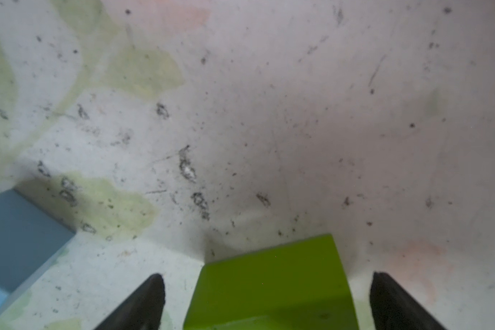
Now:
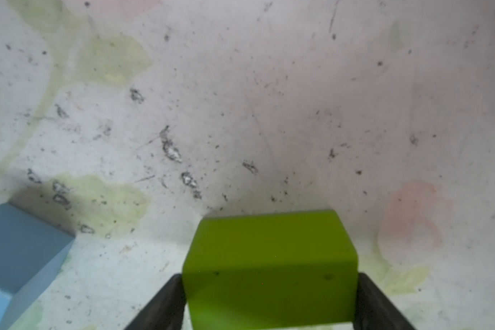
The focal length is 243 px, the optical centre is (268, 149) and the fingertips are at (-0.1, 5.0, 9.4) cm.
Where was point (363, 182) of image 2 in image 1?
[372, 234]
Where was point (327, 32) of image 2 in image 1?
[366, 85]
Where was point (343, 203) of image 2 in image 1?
[348, 249]
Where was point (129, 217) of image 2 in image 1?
[134, 224]
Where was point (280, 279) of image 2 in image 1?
[278, 323]
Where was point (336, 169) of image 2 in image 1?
[348, 217]
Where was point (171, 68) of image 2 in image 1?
[203, 91]
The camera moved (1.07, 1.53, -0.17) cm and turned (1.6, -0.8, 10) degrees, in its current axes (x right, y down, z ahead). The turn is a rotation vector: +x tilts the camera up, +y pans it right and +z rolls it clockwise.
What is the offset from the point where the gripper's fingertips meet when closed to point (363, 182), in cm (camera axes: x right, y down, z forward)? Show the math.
Match in image 1: (372, 234)
Lens distortion: small, but non-square pixels can throw off triangulation
Depth by eye ≈ 10.6 cm
Right of the camera = (x - centre x) · depth / focal length = (363 - 268) · 10.6 / 243 = 4.1 cm
Down from the camera = (y - centre y) · depth / focal length = (182 - 149) · 10.6 / 243 = 1.4 cm
Offset = (right, down, depth) - fingertips = (4.1, 1.4, 10.6) - (-0.1, 5.0, 9.4) = (4.2, -3.6, 1.2) cm
Between the fingers? no
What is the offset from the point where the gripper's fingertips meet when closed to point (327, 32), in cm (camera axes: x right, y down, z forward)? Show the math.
Match in image 1: (366, 85)
Lens distortion: small
Corrected for the turn = (366, 85) rotated by (-1.6, 0.8, -10) degrees = (357, 76)
Disparity in y = 76 - 32 = 44 px
Pixels from centre = 76 - 149 = -73 px
Depth = (focal length · move down - pixels from centre · move ahead) / disparity = (243 · 1.53 - (-73) · (-0.17)) / 44 = (371.79 - 12.41) / 44 = 359.38 / 44 = 8.2 cm
Right of the camera ≈ 2.0 cm
Down from the camera ≈ -3.7 cm
Offset = (right, down, depth) - fingertips = (2.0, -3.7, 8.2) - (-0.1, 5.0, 9.4) = (2.1, -8.7, -1.2) cm
Between the fingers? no
